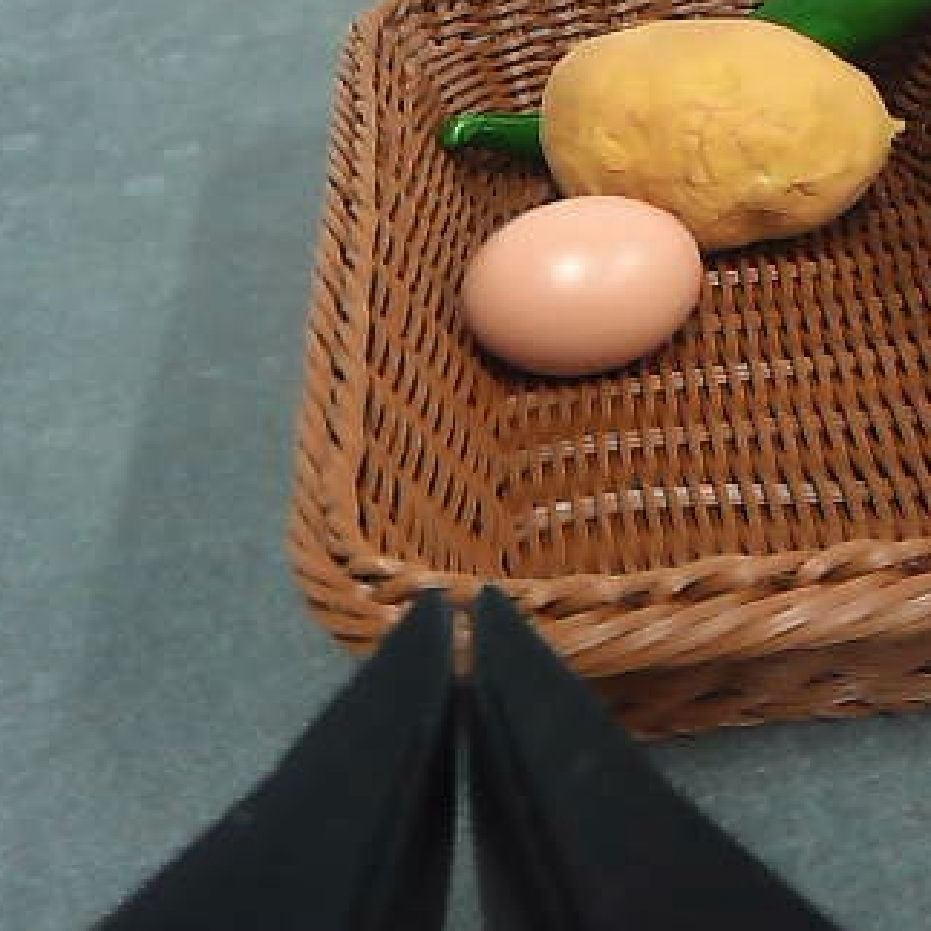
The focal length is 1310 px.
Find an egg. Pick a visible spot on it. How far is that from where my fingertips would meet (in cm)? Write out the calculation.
Where the fingertips would meet: pixel (473, 626), depth ≈ 12.3 cm
Egg: pixel (580, 283), depth ≈ 31.0 cm
Forward = object depth - fingertip depth = 31.0 - 12.3 = 18.7 cm
Right of the fingertips ≈ 2.7 cm
Down from the fingertips ≈ -3.6 cm
Total distance = √(forward² + right² + down²) = √(18.7² + 2.7² + (-3.6)²) = 19.2 cm
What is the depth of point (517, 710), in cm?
9.6
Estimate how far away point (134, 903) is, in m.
0.075
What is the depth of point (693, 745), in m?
0.249
